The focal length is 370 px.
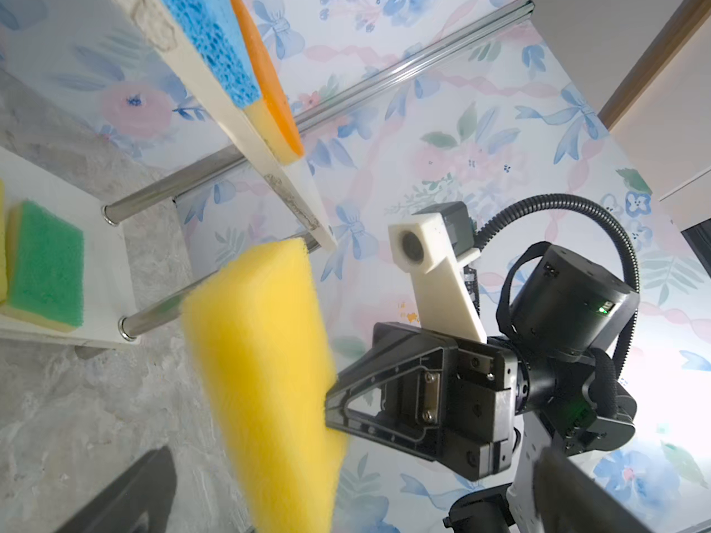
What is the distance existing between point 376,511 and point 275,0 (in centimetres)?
90.7

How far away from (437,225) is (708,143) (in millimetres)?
2274

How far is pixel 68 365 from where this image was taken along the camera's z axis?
1.468 feet

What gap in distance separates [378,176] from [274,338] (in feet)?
2.53

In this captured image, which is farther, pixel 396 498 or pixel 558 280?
pixel 396 498

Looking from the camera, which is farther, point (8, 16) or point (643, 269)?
point (643, 269)

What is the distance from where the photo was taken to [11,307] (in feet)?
1.07

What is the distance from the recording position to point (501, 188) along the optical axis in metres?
0.81

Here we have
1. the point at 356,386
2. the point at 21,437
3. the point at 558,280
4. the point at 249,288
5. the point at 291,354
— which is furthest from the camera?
the point at 21,437

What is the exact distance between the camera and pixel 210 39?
7.05 inches

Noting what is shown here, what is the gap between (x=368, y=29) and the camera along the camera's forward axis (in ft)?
2.52

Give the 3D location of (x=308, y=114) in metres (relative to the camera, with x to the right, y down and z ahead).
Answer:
(-0.118, -0.350, 0.909)

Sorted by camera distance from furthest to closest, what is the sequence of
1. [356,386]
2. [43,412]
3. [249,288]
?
[43,412]
[356,386]
[249,288]

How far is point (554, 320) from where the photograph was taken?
258 millimetres

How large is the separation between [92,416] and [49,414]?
53mm

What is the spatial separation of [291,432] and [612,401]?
255 mm

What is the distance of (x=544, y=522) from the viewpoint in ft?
0.30

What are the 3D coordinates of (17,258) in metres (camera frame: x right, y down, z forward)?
(-0.314, -0.007, 0.344)

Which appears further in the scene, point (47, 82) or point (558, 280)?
point (47, 82)

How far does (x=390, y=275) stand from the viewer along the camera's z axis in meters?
0.82

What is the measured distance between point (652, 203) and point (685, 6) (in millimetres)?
1441

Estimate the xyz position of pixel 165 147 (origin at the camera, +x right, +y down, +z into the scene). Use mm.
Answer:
(-424, -248, 822)

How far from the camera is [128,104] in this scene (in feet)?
2.26
